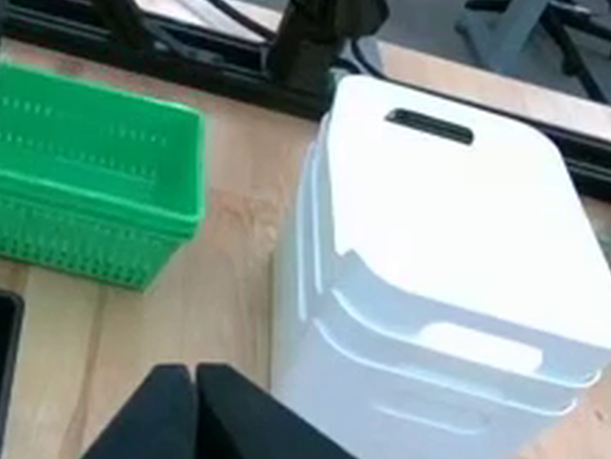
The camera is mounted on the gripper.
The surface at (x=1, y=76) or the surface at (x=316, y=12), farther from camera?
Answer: the surface at (x=316, y=12)
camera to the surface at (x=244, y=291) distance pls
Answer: ~559mm
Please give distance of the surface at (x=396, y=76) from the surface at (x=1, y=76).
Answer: ~415mm
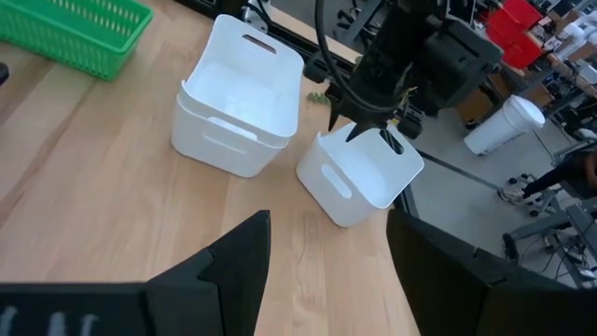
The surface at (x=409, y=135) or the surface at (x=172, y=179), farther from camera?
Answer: the surface at (x=409, y=135)
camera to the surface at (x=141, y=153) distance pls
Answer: ~347mm
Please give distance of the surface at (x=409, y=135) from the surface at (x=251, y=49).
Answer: ~257mm
